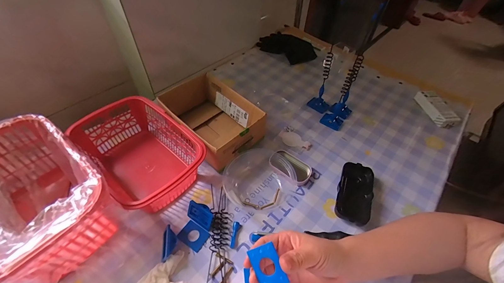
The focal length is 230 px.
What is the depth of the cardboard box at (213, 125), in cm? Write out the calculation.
Opposite edges: (170, 89), (230, 161)
Real size ~ 18.8 cm
Size in the image = sqrt((230 - 170)**2 + (161 - 89)**2) = 94 px
Depth = focal length * real size / size in the image = 230 * 18.8 / 94 = 46.0 cm
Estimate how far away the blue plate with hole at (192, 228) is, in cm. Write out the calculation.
Opposite edges: (182, 228), (204, 244)
Real size ~ 4.1 cm
Size in the image = sqrt((204 - 182)**2 + (244 - 228)**2) = 27 px
Depth = focal length * real size / size in the image = 230 * 4.1 / 27 = 34.9 cm
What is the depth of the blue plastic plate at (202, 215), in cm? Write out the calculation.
Opposite edges: (189, 204), (212, 222)
Real size ~ 4.6 cm
Size in the image = sqrt((212 - 189)**2 + (222 - 204)**2) = 29 px
Depth = focal length * real size / size in the image = 230 * 4.6 / 29 = 36.5 cm
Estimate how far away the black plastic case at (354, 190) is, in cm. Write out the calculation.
Opposite edges: (359, 163), (351, 222)
Real size ~ 10.2 cm
Size in the image = sqrt((359 - 351)**2 + (222 - 163)**2) = 60 px
Depth = focal length * real size / size in the image = 230 * 10.2 / 60 = 39.1 cm
